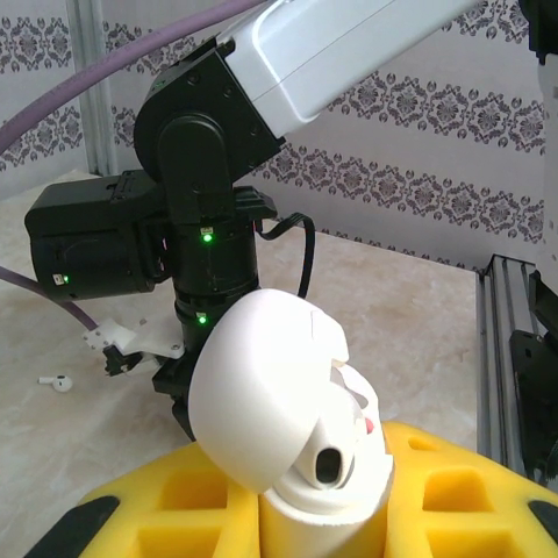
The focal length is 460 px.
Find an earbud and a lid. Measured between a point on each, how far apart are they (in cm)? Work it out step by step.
Earbud: pixel (62, 384), depth ≈ 39.2 cm
Lid: pixel (271, 353), depth ≈ 6.2 cm
Difference in the image plane ≈ 22.9 cm
Depth difference = 39.2 - 6.2 = 33.0 cm
Total distance = sqrt(difference in the image plane^2 + depth difference^2) = sqrt(22.9^2 + 33.0^2) = 40.2 cm
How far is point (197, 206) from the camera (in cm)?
23.9
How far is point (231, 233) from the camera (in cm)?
26.9
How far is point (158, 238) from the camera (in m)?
0.274
